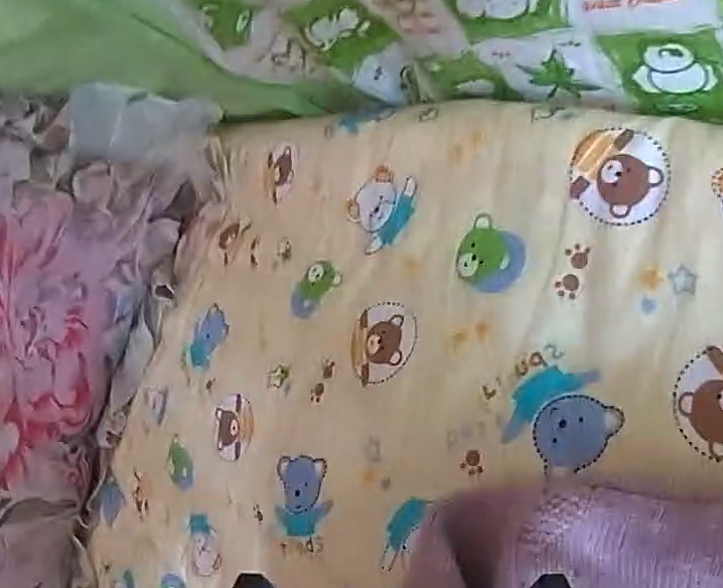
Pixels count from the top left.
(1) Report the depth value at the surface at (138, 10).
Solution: Around 24 cm.
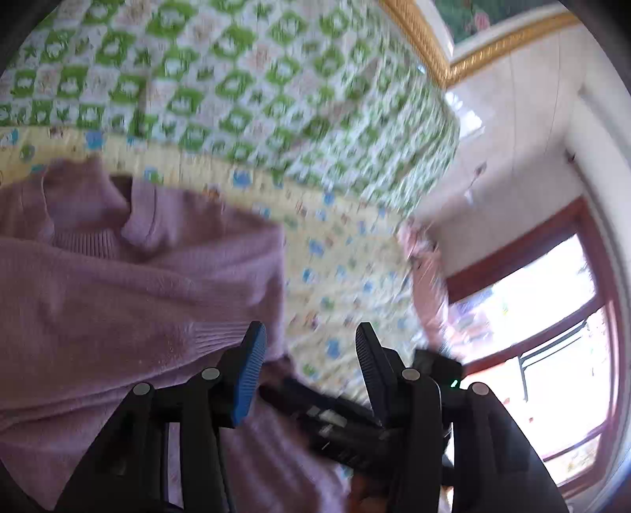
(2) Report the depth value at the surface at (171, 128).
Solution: Around 25 cm.
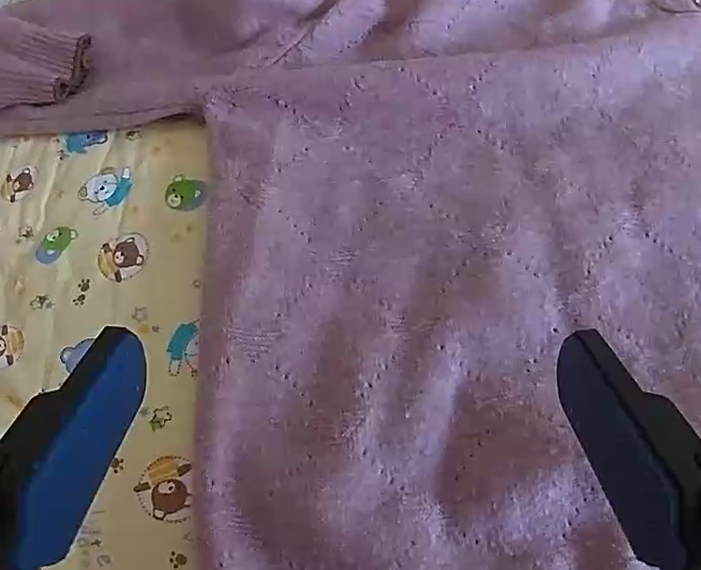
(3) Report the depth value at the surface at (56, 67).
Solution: Around 35 cm.
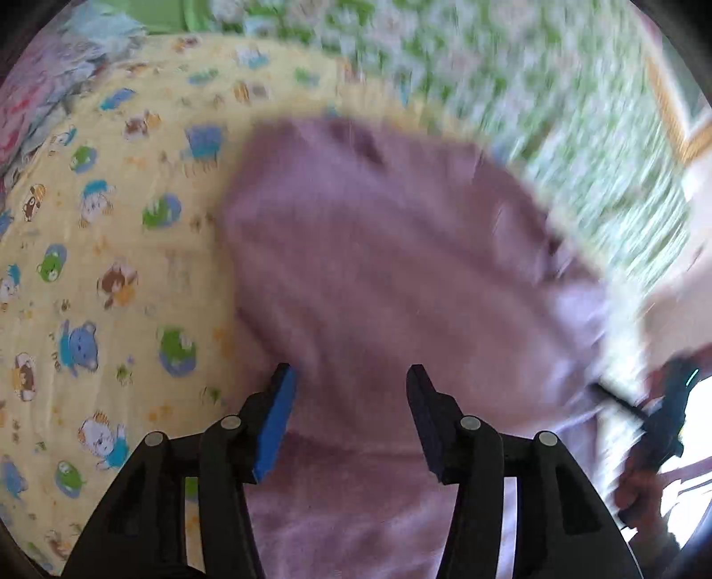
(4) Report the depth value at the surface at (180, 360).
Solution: Around 12 cm.
